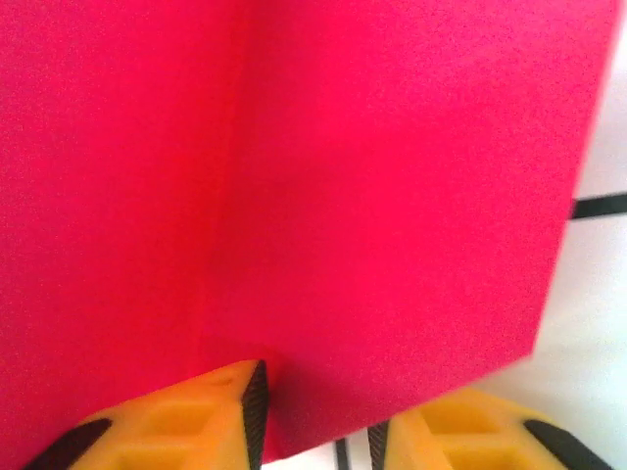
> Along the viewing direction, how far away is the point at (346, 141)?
8.3 cm or so.
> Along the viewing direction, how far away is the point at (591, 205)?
7.4 cm or so.
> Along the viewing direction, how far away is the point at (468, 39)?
7.1 cm or so.
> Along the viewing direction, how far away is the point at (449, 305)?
7.0 cm or so.
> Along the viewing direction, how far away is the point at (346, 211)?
8.2 cm or so.
